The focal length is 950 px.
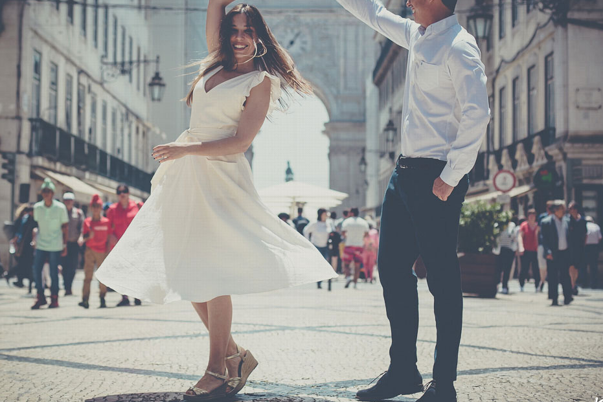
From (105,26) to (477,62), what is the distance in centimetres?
3179

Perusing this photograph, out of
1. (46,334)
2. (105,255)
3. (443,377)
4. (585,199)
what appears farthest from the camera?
(585,199)

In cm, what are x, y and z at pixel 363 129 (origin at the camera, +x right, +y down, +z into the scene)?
(462, -535, 7087)

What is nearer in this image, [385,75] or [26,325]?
[26,325]

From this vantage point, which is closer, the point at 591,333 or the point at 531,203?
the point at 591,333

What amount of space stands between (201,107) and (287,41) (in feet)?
213

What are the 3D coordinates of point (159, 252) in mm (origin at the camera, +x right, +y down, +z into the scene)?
(-602, 220, 4049)

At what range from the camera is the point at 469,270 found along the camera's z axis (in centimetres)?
1426

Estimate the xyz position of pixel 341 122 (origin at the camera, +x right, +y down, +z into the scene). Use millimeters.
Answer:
(2927, -5855, 70598)

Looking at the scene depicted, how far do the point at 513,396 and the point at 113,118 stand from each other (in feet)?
110

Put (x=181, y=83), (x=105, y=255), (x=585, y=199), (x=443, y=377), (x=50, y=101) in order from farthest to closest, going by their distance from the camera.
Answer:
(x=181, y=83), (x=50, y=101), (x=585, y=199), (x=105, y=255), (x=443, y=377)

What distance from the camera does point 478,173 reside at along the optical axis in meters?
29.9

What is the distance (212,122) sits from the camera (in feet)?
13.8

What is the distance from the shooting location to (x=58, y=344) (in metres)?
6.55

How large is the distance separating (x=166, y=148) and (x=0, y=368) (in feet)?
6.59

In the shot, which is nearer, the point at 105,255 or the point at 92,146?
the point at 105,255

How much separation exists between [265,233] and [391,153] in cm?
4045

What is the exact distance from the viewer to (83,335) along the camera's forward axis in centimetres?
727

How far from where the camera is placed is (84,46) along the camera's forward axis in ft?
101

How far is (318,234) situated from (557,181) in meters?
5.30

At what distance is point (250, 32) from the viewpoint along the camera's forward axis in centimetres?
426

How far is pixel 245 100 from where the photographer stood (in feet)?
13.8

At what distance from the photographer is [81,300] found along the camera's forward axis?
12355 millimetres
